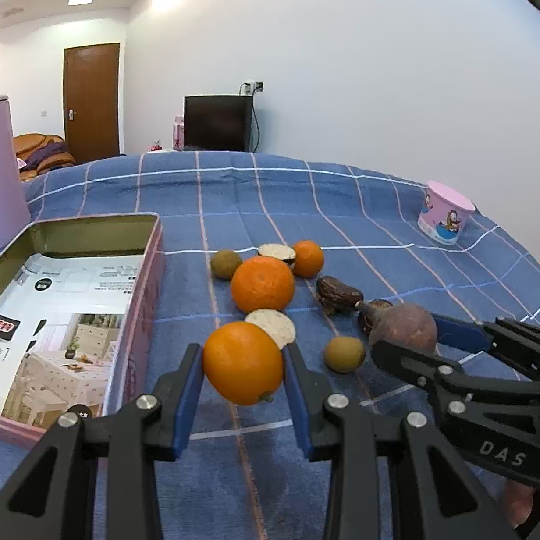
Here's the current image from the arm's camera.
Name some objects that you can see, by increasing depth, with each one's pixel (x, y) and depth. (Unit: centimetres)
green round fruit: [342, 354]; 15.6 cm
white round slice: [279, 327]; 15.9 cm
dark brown dried fruit: [334, 296]; 19.7 cm
white round slice: [287, 254]; 22.3 cm
green round fruit: [224, 263]; 22.7 cm
pink paper cup: [445, 213]; 33.6 cm
black television: [212, 122]; 160.4 cm
brown wooden door: [90, 77]; 259.2 cm

